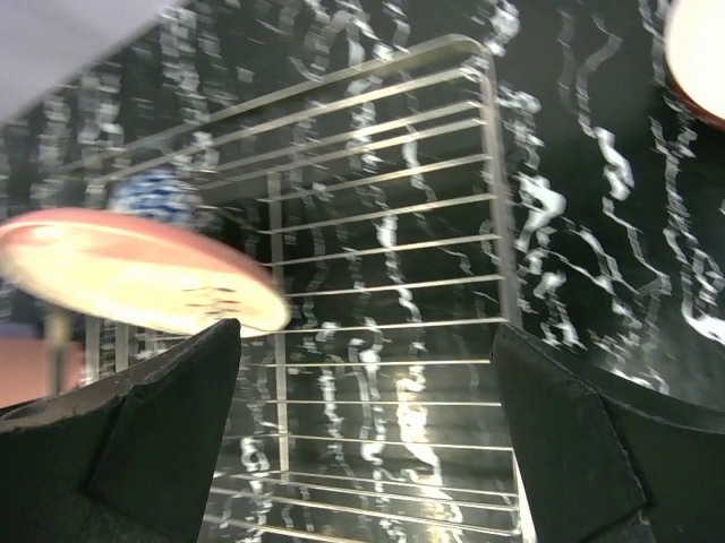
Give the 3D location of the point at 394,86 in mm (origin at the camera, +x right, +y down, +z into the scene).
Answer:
(24, -167, 389)

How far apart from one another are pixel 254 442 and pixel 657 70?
451 millimetres

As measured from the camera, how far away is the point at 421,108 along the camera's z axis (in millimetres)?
377

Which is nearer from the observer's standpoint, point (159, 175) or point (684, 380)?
point (684, 380)

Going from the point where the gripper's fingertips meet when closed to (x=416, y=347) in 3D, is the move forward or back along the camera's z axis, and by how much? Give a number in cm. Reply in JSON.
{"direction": "forward", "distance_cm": 21.5}

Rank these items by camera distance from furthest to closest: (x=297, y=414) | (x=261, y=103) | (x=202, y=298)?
(x=261, y=103) > (x=297, y=414) > (x=202, y=298)

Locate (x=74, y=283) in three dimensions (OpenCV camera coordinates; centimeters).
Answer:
(-23.2, 0.6, 34.8)

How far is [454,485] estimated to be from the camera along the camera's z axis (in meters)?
0.343

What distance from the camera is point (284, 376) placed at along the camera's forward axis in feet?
1.366

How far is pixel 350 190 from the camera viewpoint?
15.79 inches

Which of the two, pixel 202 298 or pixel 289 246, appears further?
pixel 289 246

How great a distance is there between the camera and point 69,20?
516 millimetres

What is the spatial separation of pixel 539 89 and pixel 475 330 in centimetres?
19.1

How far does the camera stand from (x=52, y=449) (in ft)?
0.206

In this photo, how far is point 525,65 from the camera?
13.49 inches

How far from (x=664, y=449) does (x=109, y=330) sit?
23.08 inches

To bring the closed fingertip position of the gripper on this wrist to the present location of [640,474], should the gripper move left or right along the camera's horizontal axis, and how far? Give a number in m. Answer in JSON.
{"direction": "right", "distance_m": 0.044}

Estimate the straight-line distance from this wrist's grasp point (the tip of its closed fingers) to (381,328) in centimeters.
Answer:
23.1

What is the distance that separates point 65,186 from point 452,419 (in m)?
0.579

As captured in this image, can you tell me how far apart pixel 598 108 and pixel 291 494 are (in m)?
0.410

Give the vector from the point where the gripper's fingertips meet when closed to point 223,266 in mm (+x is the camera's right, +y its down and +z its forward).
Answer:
(-92, -26, 141)

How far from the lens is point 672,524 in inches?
2.52

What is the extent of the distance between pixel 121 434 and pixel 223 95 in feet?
1.537

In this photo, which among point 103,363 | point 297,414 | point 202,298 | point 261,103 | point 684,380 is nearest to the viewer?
point 684,380

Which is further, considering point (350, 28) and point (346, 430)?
point (350, 28)

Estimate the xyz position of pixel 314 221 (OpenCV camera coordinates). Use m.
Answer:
(-0.049, -0.052, 0.415)

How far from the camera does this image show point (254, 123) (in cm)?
45.5
